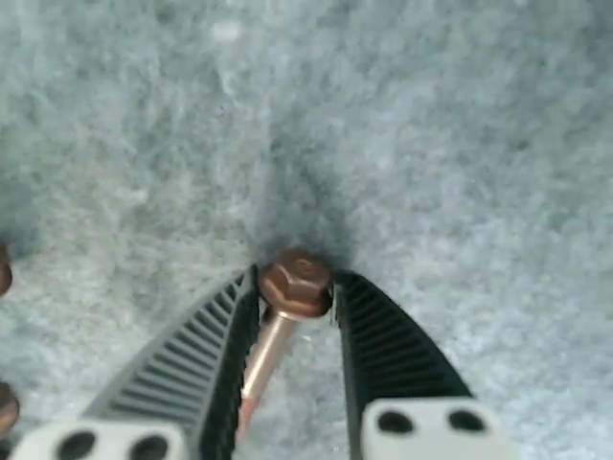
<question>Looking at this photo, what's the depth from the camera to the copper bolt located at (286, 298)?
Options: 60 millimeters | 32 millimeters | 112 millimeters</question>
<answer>112 millimeters</answer>
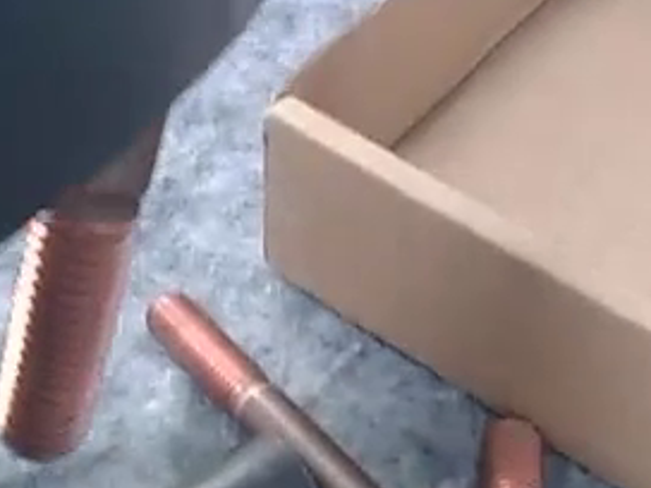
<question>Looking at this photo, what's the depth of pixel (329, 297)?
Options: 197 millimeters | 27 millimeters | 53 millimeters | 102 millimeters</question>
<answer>197 millimeters</answer>
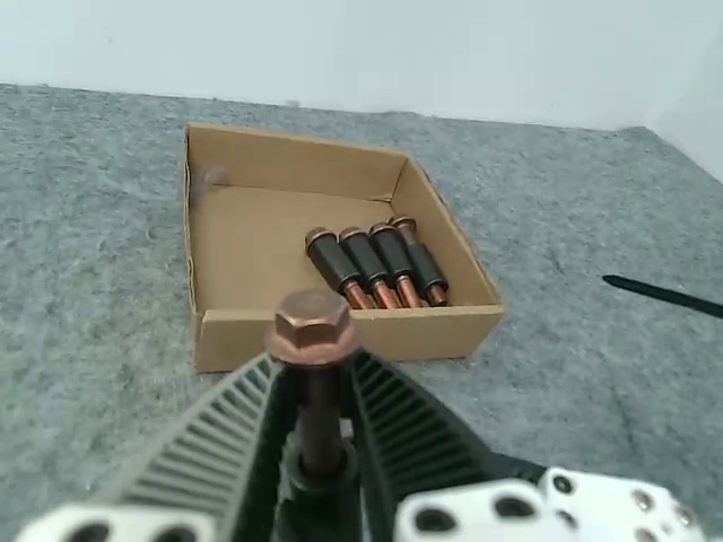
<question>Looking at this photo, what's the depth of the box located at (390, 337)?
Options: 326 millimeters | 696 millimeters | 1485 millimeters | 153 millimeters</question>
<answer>326 millimeters</answer>
